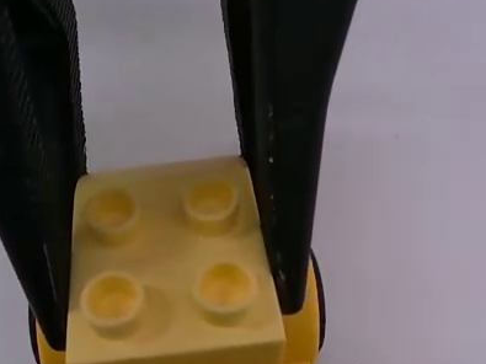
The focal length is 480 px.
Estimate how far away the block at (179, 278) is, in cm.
7.7
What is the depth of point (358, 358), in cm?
11.6
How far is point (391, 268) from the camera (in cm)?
13.1
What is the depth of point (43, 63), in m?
0.096
